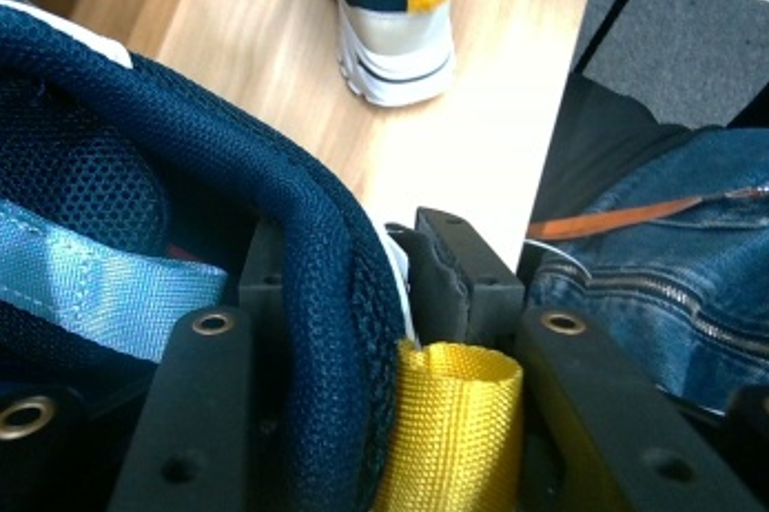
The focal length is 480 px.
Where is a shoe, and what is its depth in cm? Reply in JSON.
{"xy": [395, 32], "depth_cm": 30.0}
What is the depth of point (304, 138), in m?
0.359
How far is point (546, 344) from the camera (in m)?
0.072
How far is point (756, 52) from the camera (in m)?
1.065
